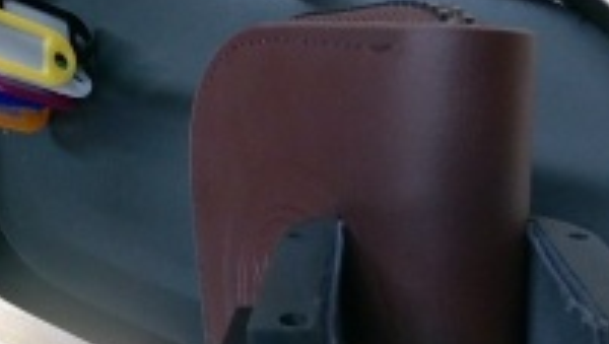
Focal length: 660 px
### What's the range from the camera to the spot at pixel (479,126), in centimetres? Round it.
I'd estimate 9 cm.

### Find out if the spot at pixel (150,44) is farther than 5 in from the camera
yes

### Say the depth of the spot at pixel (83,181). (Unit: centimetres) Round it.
That's 28 cm.

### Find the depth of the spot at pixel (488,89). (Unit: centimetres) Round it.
About 9 cm from the camera.

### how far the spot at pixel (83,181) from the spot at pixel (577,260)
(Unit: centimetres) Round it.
approx 23 cm

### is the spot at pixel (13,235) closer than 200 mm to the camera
no

